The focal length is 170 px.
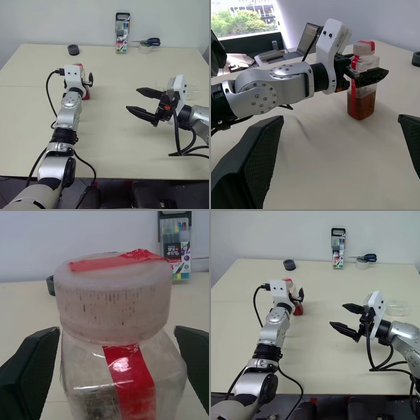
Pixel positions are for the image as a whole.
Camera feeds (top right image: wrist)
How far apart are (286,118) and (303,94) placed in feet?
0.447

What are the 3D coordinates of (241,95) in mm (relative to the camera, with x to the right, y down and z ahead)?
(-98, -12, 231)

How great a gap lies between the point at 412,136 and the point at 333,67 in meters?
0.206

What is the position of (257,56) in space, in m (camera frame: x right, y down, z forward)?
(-0.341, -0.280, 1.019)

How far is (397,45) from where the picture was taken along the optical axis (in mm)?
743

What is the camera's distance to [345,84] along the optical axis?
0.312 m

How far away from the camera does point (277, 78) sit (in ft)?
0.809

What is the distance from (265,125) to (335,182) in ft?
0.688

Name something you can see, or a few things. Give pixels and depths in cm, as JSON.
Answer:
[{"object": "upright bottle", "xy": [362, 102], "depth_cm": 33.8}]

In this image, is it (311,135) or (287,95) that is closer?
(287,95)

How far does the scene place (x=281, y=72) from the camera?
0.836 ft

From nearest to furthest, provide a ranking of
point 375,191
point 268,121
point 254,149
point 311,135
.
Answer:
1. point 254,149
2. point 268,121
3. point 375,191
4. point 311,135

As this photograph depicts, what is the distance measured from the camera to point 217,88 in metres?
0.237

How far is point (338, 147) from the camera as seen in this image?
1.017ft

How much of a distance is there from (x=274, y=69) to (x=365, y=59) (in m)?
0.152

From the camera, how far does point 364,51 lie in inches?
11.25

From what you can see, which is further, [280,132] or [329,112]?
[329,112]

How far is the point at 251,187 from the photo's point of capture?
6.3 centimetres
